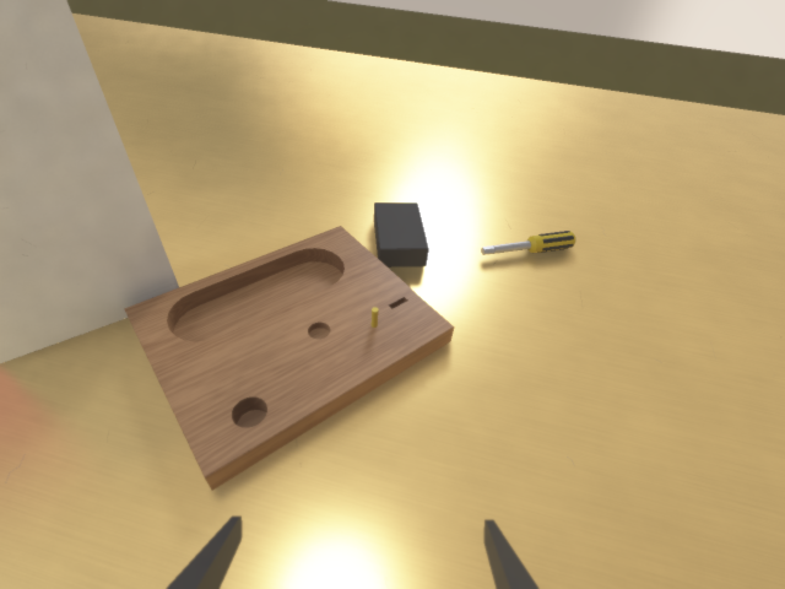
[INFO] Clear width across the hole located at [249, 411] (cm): 2.0
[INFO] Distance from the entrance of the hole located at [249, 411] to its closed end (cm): 1.4
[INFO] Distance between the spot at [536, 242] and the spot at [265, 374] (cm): 25.3
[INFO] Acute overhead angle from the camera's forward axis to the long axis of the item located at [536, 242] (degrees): 71
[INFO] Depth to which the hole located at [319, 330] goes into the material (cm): 0.6
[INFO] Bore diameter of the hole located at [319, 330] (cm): 1.5
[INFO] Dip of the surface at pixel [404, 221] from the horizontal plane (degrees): 0
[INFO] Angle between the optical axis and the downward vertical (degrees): 46
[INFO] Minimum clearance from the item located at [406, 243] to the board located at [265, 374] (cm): 0.5
